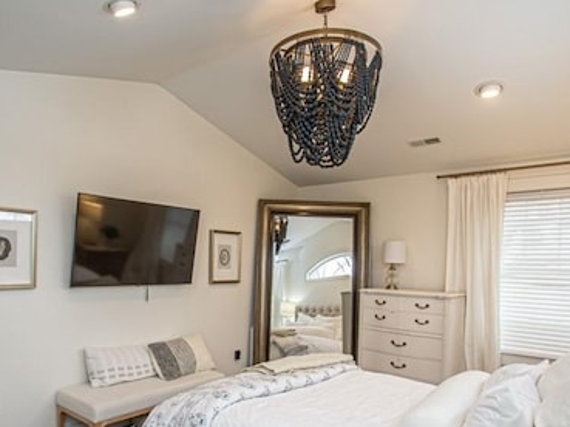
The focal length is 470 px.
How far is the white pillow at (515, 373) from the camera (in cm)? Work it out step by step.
Opposite edges: (480, 389), (550, 362)
True span ≈ 29.2 cm
Span in the image = √((550 − 480)² + (389 − 362)²) = 75 px
Depth = focal length × true span ÷ span in the image = 470 × 29.2 ÷ 75 = 183.0 cm
